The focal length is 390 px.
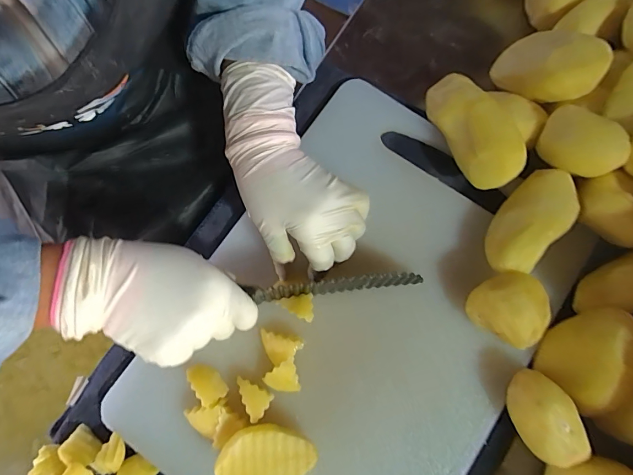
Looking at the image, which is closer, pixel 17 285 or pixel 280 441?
pixel 17 285

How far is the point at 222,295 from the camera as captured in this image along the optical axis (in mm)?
264

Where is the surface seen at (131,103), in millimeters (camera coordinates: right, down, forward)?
(-180, -131, 365)

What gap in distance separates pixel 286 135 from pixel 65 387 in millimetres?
886

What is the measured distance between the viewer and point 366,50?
42.3 centimetres

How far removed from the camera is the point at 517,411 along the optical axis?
1.071ft

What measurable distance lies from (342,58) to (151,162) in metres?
0.228

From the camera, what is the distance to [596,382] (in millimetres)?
310

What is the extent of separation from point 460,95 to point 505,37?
134 mm

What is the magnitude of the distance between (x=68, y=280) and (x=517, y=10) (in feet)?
1.649

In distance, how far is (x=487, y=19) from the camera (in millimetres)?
455

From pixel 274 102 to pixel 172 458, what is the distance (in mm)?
298

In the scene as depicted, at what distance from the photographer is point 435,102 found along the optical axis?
0.380 metres

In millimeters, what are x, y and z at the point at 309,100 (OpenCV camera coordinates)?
(-8, -142, 406)

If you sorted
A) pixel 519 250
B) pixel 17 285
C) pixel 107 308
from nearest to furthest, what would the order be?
pixel 17 285
pixel 107 308
pixel 519 250

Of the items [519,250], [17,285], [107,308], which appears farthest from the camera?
[519,250]

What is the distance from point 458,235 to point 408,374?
0.129 metres

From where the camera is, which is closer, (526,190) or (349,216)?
(349,216)

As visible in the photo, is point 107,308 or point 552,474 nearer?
point 107,308

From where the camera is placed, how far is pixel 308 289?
32.4 cm

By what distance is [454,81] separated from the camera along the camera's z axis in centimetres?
38.2

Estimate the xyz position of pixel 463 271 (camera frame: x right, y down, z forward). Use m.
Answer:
(0.124, 0.030, 0.349)

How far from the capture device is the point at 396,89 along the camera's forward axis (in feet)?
1.344
